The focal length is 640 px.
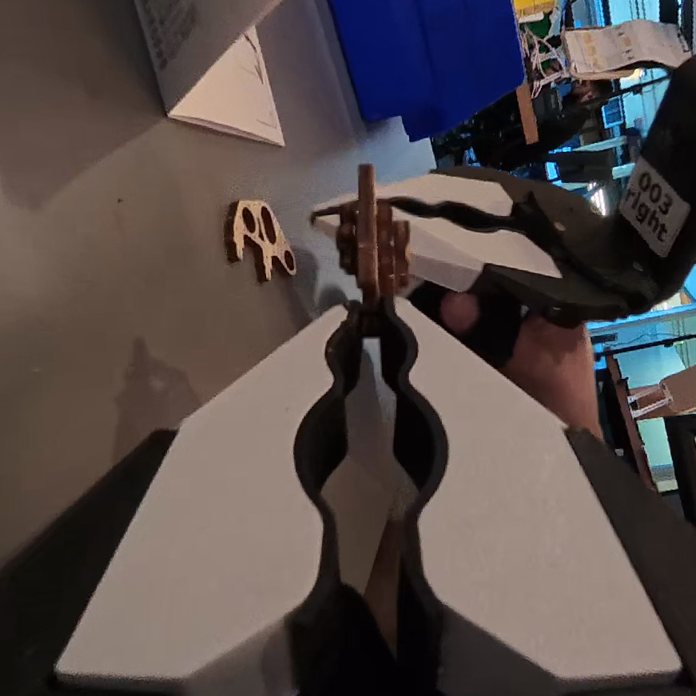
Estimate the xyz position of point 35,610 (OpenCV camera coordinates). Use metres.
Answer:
(-0.034, 0.029, 0.070)

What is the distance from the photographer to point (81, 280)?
0.149m

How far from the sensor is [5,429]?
122mm

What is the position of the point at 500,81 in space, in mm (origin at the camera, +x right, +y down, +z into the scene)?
(89, -153, 376)

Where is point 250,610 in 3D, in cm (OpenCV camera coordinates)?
(-1.0, 2.9, 6.9)

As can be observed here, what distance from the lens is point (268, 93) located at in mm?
272

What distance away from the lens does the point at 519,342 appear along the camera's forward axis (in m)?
0.303

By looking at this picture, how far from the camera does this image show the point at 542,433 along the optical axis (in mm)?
94

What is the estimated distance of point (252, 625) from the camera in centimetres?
6.8

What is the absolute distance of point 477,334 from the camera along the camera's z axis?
0.898ft

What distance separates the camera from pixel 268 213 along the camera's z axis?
247 millimetres

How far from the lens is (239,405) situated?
0.335 feet
